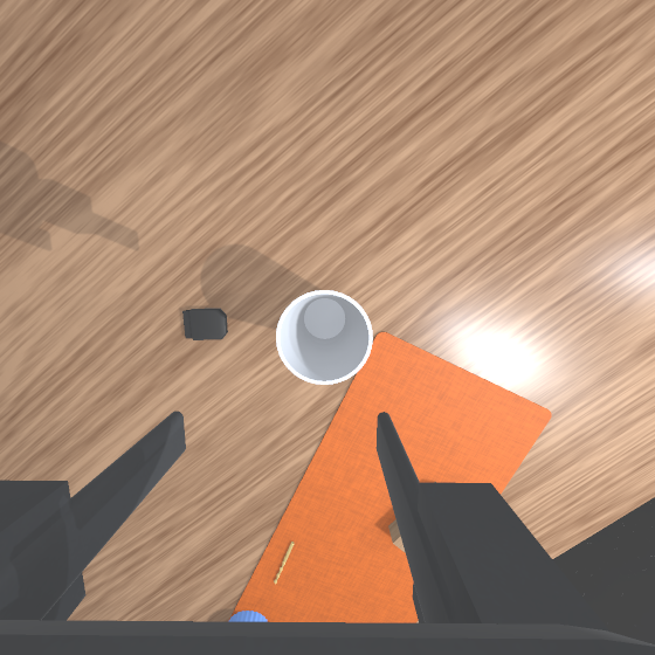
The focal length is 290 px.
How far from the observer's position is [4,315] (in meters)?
0.319

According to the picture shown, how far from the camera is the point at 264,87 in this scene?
0.281m

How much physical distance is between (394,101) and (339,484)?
1.393 feet

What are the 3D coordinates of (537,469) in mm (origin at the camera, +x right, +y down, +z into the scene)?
(259, 175, 358)

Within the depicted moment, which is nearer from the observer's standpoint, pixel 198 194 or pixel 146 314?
pixel 198 194

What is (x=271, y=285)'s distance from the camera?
31.5 centimetres

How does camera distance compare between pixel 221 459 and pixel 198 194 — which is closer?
pixel 198 194

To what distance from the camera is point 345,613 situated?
39.2cm

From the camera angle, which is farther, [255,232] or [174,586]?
[174,586]

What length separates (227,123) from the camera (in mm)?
287

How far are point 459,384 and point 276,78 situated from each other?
1.213ft

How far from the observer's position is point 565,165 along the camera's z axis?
0.971ft

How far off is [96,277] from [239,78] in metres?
0.250

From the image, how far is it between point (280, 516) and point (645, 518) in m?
0.731

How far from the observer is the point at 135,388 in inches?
13.20

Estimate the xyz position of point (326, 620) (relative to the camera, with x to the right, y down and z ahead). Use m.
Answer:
(-0.001, 0.397, 0.393)

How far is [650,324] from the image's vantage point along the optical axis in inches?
12.85

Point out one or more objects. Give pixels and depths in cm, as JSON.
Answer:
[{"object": "plug", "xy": [205, 324], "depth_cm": 31.2}, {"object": "cup", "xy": [324, 337], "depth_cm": 32.2}]
